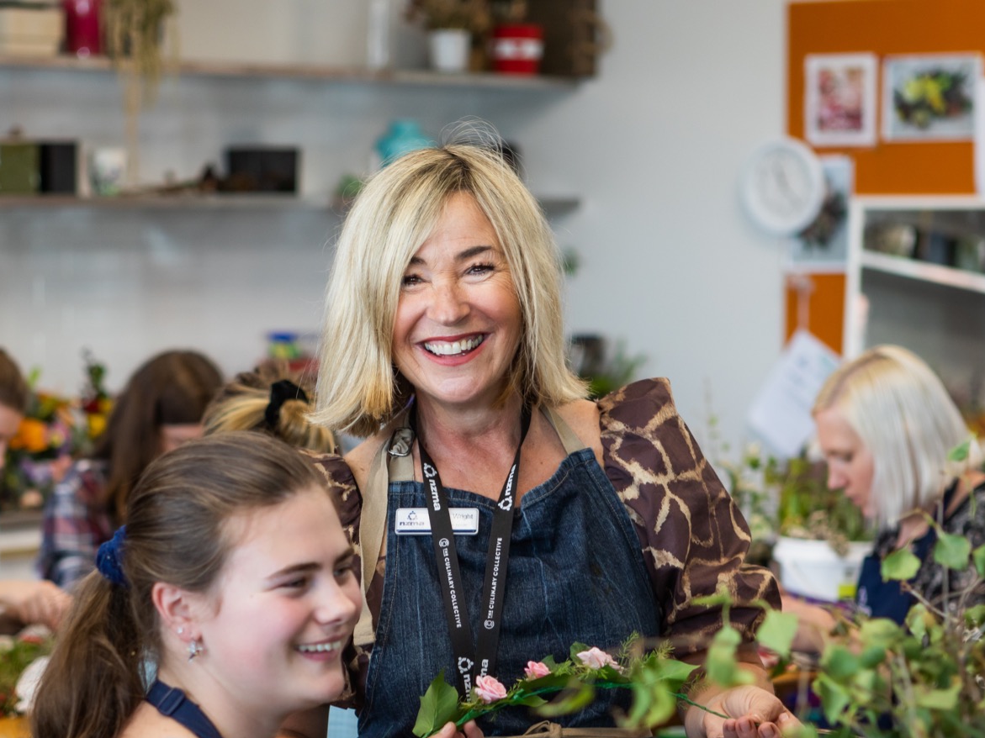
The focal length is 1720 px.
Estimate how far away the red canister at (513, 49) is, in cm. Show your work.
Endpoints: (490, 50), (543, 50)
Actual size ≈ 20.3 cm
Size in the image = 543 − 490 = 53 px
Distance from the camera = focal length × actual size ÷ size in the image = 1720 × 20.3 ÷ 53 = 658.8 cm
